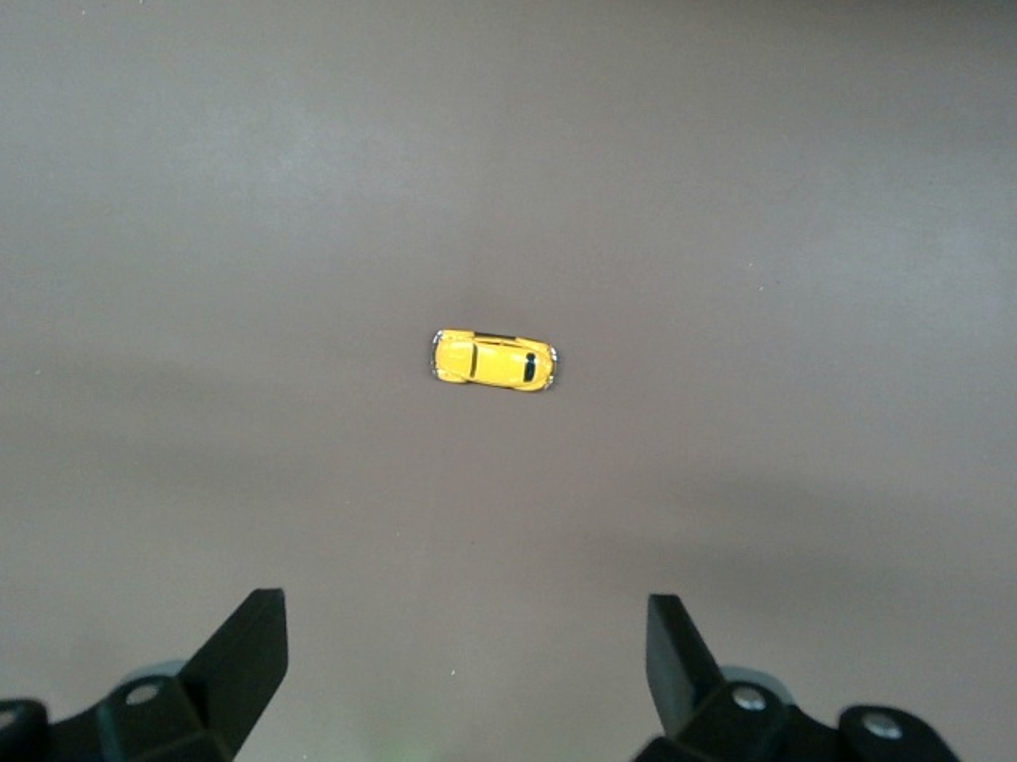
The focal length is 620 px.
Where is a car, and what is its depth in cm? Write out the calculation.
Location: (494, 362)
Opposite edges: (432, 353), (555, 368)
Span in pixels = √((555 - 432)² + (368 - 353)²) = 124 px
Real span ≈ 11.1 cm
Depth = focal length × real span / span in pixels = 620 × 11.1 / 124 = 55.5 cm
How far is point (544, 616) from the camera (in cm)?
60.9
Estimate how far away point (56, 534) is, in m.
0.63
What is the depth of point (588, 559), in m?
0.60
